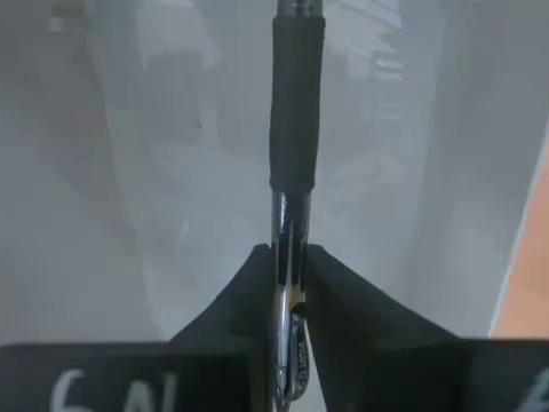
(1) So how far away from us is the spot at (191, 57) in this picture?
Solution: Approx. 13.6 centimeters.
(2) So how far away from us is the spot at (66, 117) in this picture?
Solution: Approx. 14.5 centimeters.
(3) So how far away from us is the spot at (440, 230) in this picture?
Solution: Approx. 16.7 centimeters.
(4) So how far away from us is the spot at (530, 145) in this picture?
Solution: Approx. 15.2 centimeters.
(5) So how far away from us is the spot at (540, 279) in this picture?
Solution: Approx. 18.2 centimeters.
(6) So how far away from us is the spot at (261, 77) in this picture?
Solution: Approx. 14.0 centimeters.
